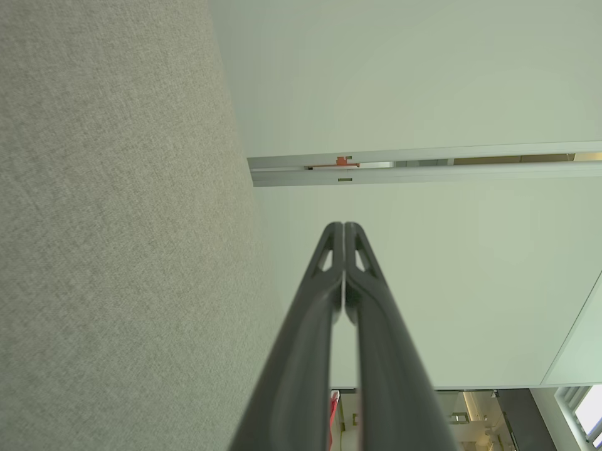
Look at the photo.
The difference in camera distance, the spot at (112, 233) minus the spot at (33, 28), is 5 centimeters.
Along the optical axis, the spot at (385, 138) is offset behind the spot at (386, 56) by 9 centimeters.
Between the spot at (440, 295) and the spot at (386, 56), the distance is 70 centimeters.
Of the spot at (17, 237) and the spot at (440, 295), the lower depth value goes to the spot at (17, 237).
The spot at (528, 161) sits 68 centimeters from the camera.
